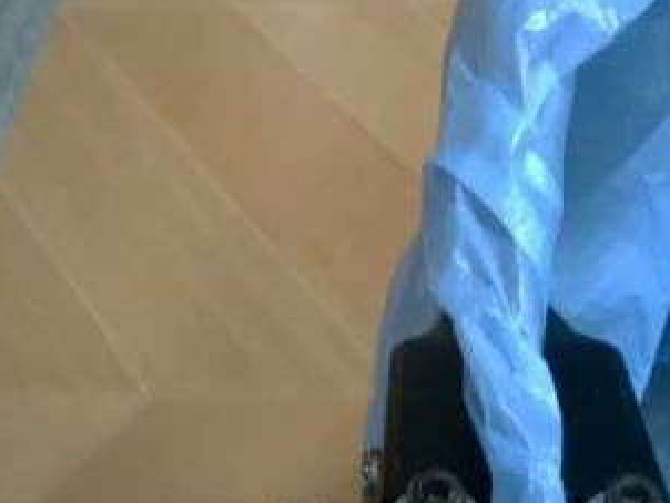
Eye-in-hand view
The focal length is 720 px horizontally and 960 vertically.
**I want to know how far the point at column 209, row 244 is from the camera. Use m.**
0.644

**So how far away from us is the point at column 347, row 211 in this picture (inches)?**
25.5

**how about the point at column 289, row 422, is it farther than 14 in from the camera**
Yes.

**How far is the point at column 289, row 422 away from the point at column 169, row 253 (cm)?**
17.4

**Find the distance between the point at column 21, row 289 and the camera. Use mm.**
640

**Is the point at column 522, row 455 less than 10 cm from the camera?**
Yes.

